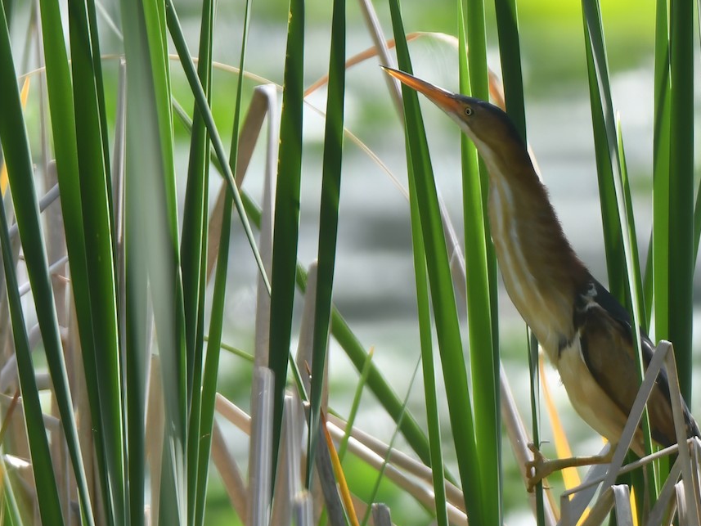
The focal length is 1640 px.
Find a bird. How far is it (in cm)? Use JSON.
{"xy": [557, 290], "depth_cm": 95.3}
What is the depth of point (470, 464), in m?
0.754
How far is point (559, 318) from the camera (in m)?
0.947
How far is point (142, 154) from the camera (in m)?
0.643
